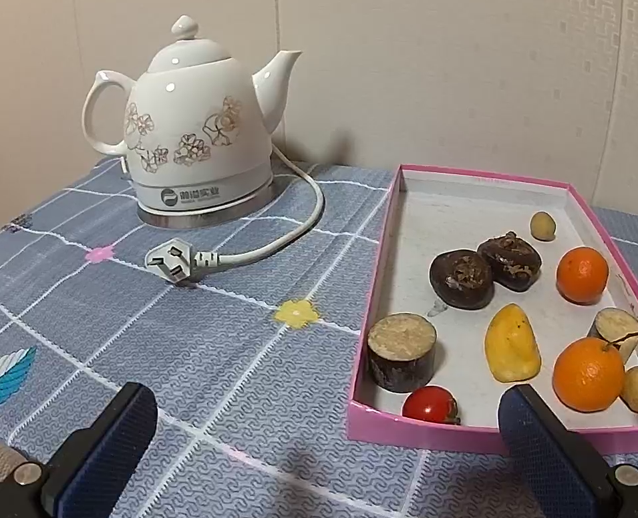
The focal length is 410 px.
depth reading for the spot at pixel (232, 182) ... 14.0 inches
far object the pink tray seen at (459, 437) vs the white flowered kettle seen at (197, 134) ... the white flowered kettle
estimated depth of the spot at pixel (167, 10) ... 17.9 inches
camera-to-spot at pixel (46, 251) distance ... 13.0 inches
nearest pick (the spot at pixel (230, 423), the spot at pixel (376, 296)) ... the spot at pixel (230, 423)
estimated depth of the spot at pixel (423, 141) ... 17.4 inches
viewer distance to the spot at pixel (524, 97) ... 14.9 inches
